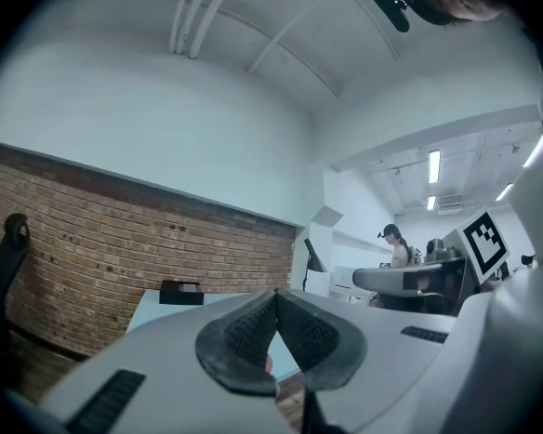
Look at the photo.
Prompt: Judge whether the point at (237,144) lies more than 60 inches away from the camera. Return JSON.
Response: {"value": false}

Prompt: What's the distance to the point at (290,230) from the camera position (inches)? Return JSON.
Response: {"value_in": 57.0}

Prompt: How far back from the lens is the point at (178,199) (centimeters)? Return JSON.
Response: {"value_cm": 88.4}

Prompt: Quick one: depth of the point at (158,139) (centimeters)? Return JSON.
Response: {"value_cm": 71.6}

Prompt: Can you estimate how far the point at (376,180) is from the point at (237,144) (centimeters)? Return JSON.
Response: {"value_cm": 345.7}

